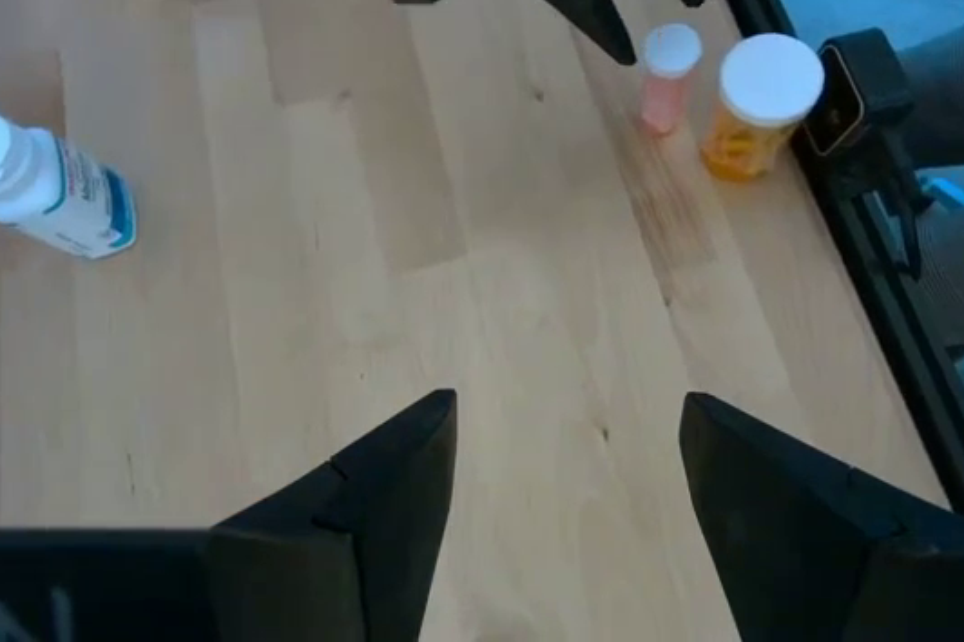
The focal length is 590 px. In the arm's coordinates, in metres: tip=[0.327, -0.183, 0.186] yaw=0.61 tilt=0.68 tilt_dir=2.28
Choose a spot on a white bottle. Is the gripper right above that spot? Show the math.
White bottle: at (51, 191)
Where the gripper would land: (574, 482)
Error right in the image ≈ -0.262 m
Error up in the image ≈ 0.143 m
Image right, in the arm's axes = (cos(yaw), sin(yaw)) = (cos(0.61), sin(0.61)) = (0.820, 0.573)
Image up, in the arm's axes = (-sin(yaw), cos(yaw)) = (-0.573, 0.820)
Move = error right × image right + error up × image up = -0.262 × (0.820, 0.573) + 0.143 × (-0.573, 0.820) = (-0.297, -0.033) m
Target = tip + move = (0.327, -0.183) + (-0.297, -0.033) = (0.030, -0.216) m
Distance to move = √((-0.297)² + (-0.033)²) = 0.299 m
Lined up (within 0.02 m)? 0.299 ≥ 0.02, so no
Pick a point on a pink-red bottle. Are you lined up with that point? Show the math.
Pink-red bottle: at (671, 53)
Where the gripper would land: (574, 482)
Error right in the image ≈ 0.054 m
Error up in the image ≈ 0.192 m
Image right, in the arm's axes = (cos(yaw), sin(yaw)) = (cos(0.61), sin(0.61)) = (0.820, 0.573)
Image up, in the arm's axes = (-sin(yaw), cos(yaw)) = (-0.573, 0.820)
Move = error right × image right + error up × image up = 0.054 × (0.820, 0.573) + 0.192 × (-0.573, 0.820) = (-0.066, 0.188) m
Target = tip + move = (0.327, -0.183) + (-0.066, 0.188) = (0.261, 0.005) m
Distance to move = √((-0.066)² + 0.188²) = 0.199 m
Lined up (within 0.02 m)? 0.199 ≥ 0.02, so no
